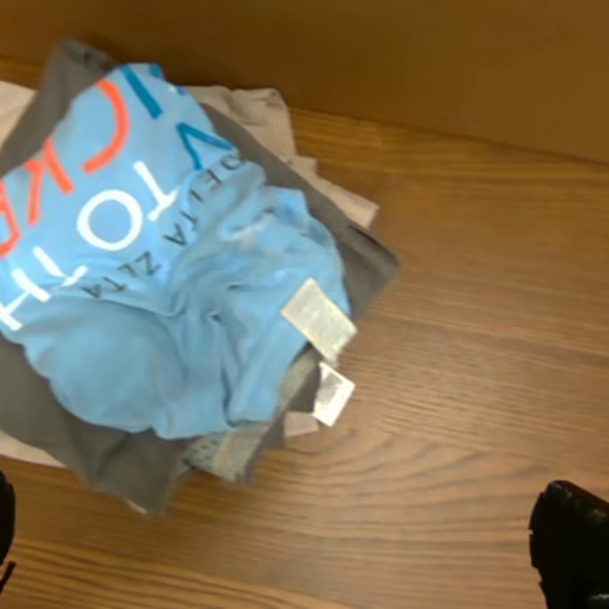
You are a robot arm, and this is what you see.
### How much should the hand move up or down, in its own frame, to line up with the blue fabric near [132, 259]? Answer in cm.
down: 5.0

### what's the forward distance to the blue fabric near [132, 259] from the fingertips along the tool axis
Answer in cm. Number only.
24.2

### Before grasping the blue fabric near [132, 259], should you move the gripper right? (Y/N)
N.

